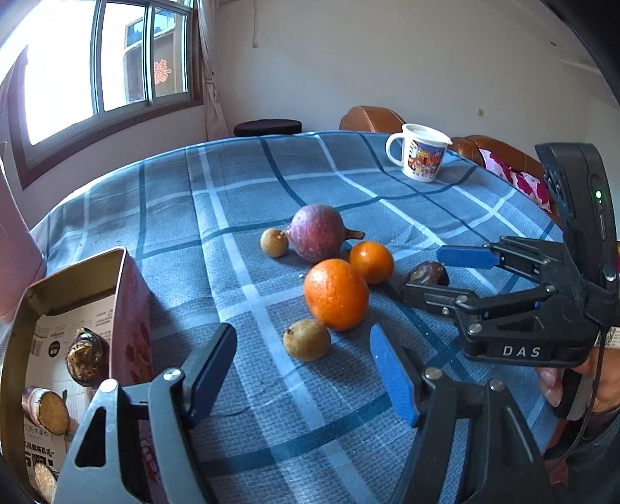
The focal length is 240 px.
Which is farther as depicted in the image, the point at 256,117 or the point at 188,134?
the point at 256,117

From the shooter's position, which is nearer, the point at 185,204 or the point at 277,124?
the point at 185,204

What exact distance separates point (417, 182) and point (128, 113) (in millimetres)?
1634

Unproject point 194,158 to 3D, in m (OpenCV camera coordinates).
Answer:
(-0.168, -0.166, 0.314)

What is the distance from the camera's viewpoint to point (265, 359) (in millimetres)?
142

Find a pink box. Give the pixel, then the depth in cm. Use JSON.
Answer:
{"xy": [130, 306], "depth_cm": 12.7}

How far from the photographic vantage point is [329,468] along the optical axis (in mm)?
90

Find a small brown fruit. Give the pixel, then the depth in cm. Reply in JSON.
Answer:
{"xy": [307, 339], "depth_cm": 13.1}

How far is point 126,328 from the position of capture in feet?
0.369

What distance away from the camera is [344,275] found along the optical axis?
0.457 feet

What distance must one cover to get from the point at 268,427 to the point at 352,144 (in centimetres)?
45.1

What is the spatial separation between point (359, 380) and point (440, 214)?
0.908 feet

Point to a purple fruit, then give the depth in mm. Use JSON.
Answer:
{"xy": [317, 233], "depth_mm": 182}

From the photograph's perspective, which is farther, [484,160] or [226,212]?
[484,160]

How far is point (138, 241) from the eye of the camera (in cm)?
23.0

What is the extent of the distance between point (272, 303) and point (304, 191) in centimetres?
20.0

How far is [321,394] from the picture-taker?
0.412 ft

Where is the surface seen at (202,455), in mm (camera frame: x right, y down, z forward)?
(-56, 105, 91)

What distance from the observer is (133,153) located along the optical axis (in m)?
1.054

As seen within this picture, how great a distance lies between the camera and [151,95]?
1087mm
